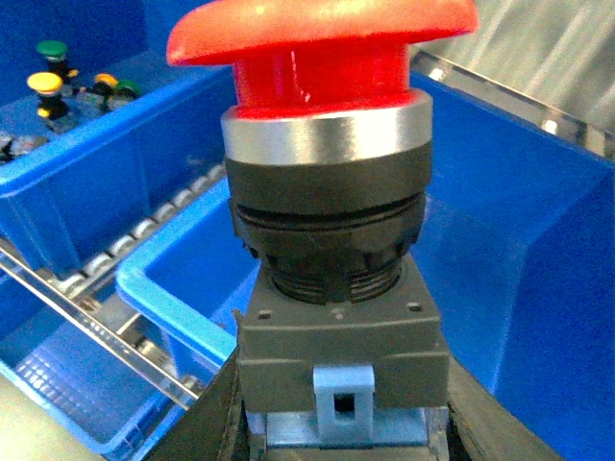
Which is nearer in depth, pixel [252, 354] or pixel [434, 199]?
Pixel [252, 354]
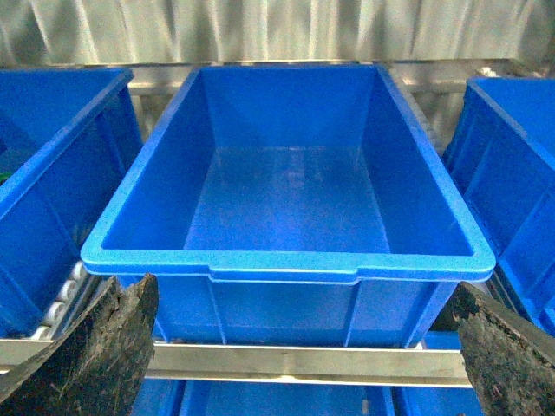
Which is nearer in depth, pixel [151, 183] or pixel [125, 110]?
Pixel [151, 183]
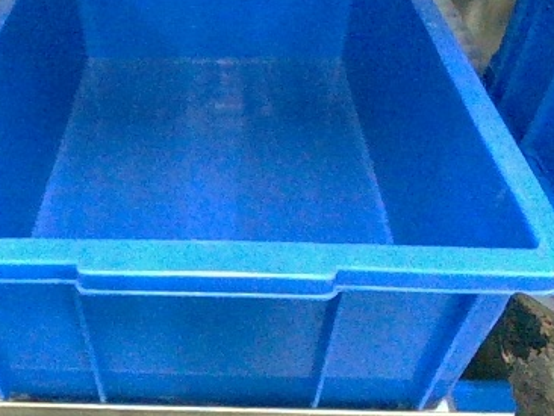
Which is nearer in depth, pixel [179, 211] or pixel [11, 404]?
Pixel [11, 404]
